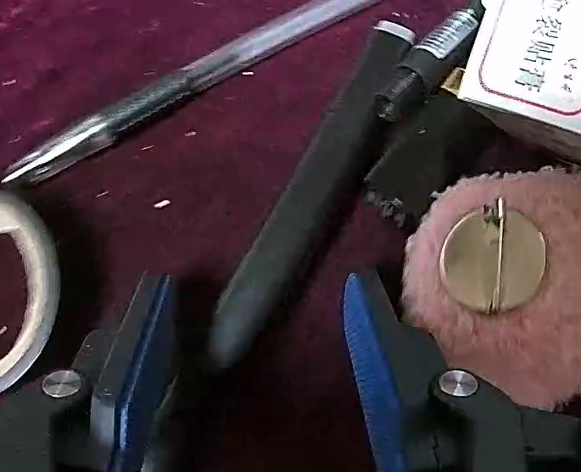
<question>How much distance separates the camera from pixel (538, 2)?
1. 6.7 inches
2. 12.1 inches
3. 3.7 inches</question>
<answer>3</answer>
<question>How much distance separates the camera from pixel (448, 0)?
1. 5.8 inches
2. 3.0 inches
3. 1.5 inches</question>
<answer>1</answer>
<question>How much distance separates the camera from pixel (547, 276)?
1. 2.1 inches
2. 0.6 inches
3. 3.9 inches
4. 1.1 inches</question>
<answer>3</answer>
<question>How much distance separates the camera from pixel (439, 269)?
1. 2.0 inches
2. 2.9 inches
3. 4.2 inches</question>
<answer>3</answer>
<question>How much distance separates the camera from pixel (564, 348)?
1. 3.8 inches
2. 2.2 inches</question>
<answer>1</answer>
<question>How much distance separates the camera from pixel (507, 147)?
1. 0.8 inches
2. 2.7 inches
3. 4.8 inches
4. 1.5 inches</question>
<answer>3</answer>
